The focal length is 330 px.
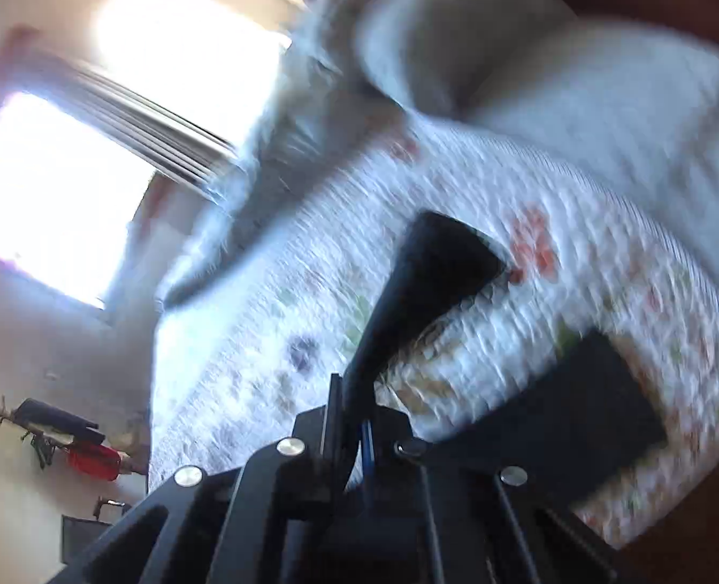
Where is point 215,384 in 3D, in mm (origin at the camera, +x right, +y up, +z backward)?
(-387, -246, -797)

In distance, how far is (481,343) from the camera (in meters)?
0.290

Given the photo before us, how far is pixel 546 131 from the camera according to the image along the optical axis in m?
0.318

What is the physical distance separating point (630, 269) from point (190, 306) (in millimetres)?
1590

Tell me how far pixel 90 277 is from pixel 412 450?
111.90 inches

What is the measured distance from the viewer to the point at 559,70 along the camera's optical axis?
331mm

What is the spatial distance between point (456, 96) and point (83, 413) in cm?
335.0

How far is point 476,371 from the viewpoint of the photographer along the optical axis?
0.927ft

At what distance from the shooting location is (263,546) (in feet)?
0.153

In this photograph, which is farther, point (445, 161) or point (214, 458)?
point (214, 458)

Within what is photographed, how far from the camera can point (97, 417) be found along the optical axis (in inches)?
82.79

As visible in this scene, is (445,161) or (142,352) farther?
(142,352)

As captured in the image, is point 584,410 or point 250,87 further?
point 250,87

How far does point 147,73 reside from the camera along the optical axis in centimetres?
133.2

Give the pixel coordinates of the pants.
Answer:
[422, 285]

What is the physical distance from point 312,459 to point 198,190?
207.9 cm

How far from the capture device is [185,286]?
1382 millimetres

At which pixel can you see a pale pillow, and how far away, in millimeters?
(433,33), 403 millimeters

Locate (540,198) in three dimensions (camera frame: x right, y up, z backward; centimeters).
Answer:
(18.7, 9.8, -29.3)
